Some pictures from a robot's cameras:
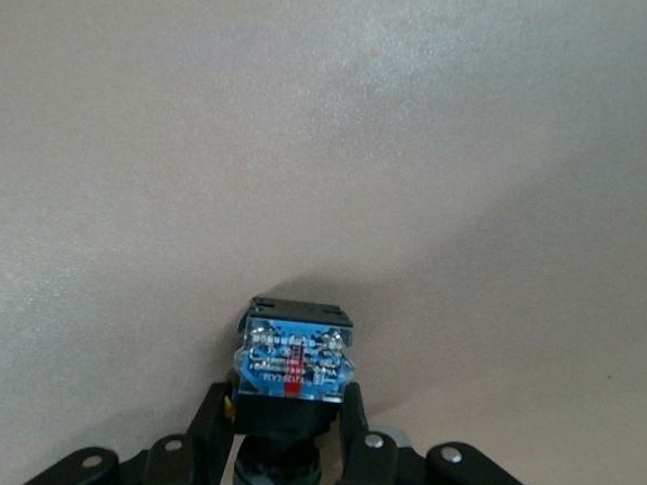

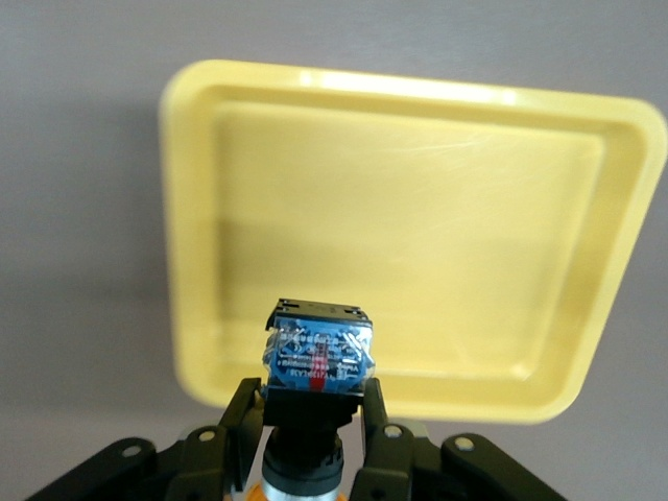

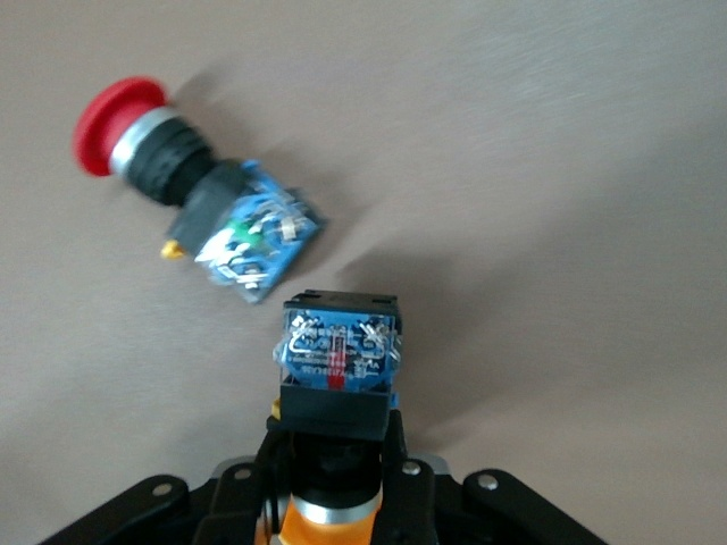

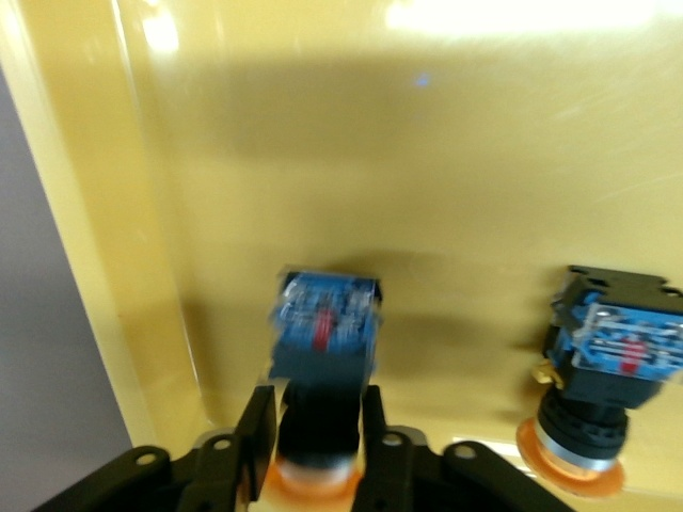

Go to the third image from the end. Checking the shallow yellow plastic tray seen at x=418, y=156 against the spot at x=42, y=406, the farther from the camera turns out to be the spot at x=42, y=406.
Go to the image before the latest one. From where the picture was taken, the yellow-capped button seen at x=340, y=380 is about 5 inches away.
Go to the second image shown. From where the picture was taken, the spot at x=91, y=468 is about 4 inches away.
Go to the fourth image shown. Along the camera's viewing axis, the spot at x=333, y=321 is 5 inches out.
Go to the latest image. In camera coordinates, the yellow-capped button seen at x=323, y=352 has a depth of 5 inches.
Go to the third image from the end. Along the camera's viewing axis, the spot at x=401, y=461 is 4 inches out.
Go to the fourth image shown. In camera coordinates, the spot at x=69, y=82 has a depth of 5 inches.
